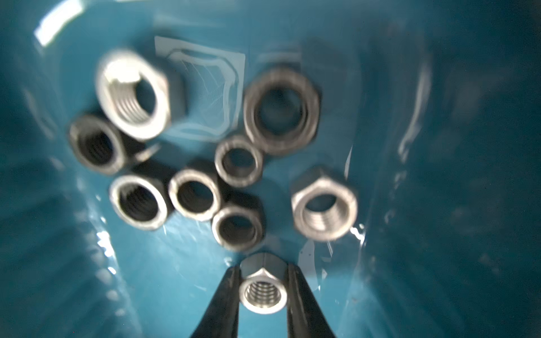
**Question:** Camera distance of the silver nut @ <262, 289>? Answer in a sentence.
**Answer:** The depth at the silver nut @ <262, 289> is 9.3 cm.

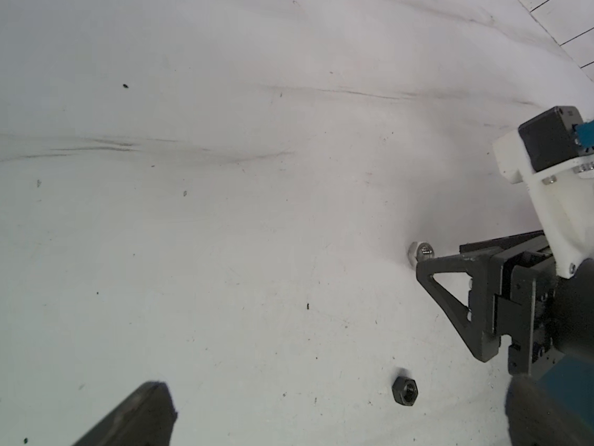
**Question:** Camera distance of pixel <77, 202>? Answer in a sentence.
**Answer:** The depth at pixel <77, 202> is 20.3 cm.

